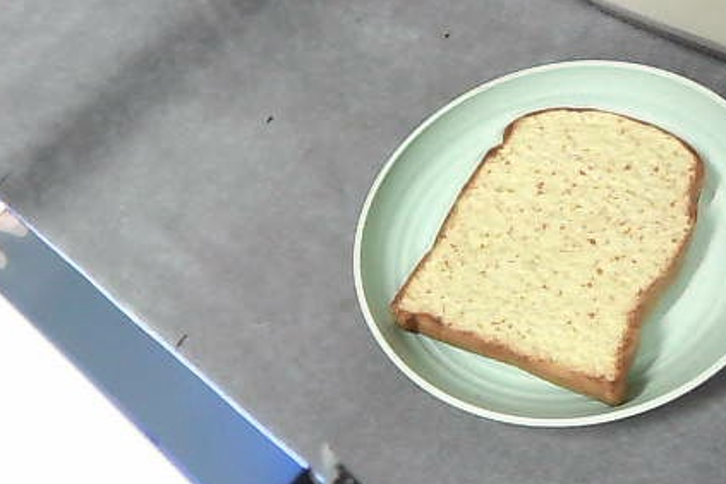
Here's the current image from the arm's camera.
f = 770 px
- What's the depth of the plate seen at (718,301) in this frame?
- The plate seen at (718,301) sits about 350 mm away.
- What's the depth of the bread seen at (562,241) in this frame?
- The bread seen at (562,241) sits about 367 mm away.
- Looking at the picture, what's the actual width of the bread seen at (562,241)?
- Just about 110 mm.
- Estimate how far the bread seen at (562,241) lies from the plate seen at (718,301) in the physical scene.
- Straight line: 73 mm.
